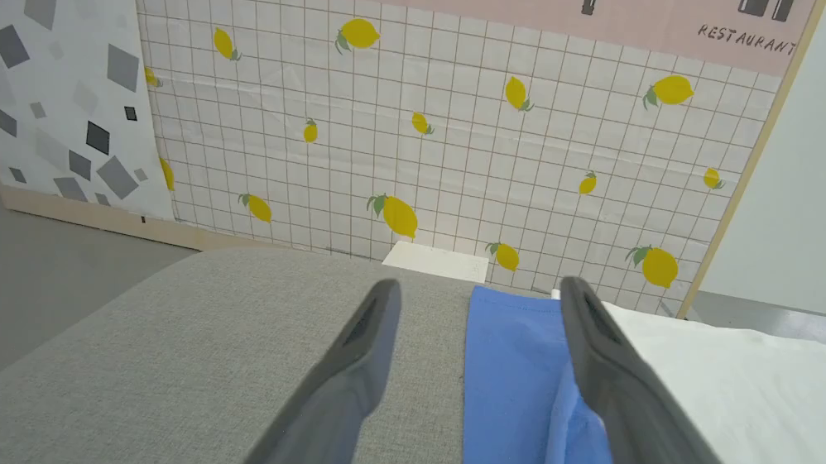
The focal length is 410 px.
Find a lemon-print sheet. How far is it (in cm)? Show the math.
Pixel: (371, 122)
Edges: (149, 89), (730, 196)
Size in the image = sqrt((730 - 149)**2 + (196 - 89)**2) = 591 px
Actual size ~ 121.5 cm
Distance = focal length * actual size / size in the image = 410 * 121.5 / 591 = 84.3 cm
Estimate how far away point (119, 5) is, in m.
0.772
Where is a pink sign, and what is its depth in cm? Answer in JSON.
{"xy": [724, 21], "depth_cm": 66.6}
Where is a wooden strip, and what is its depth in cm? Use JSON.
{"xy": [694, 288], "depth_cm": 88.1}
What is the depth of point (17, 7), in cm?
79.5
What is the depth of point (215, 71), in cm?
81.6
